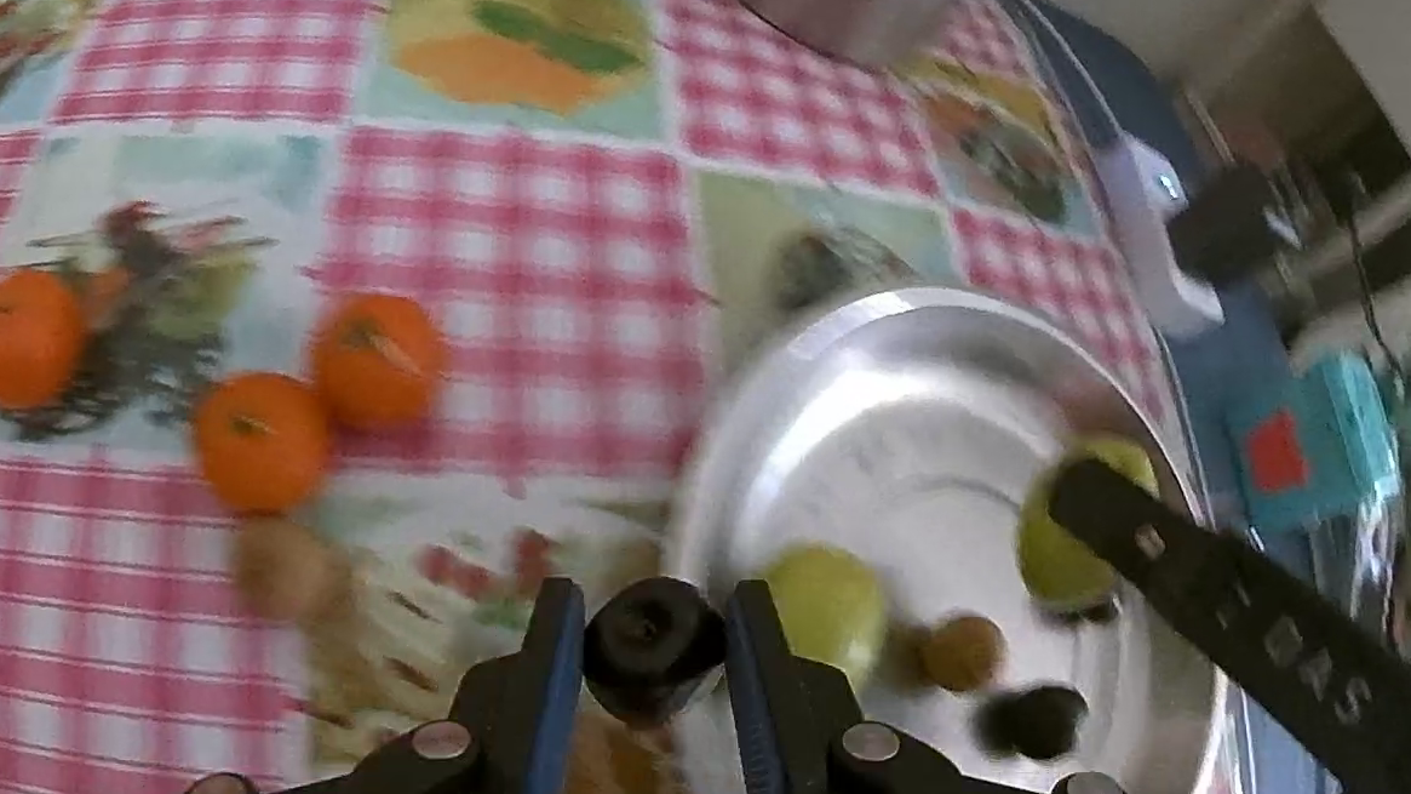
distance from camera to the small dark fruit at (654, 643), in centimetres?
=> 12 cm
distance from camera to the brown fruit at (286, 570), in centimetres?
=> 16 cm
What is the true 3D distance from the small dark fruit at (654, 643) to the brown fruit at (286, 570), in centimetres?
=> 10 cm
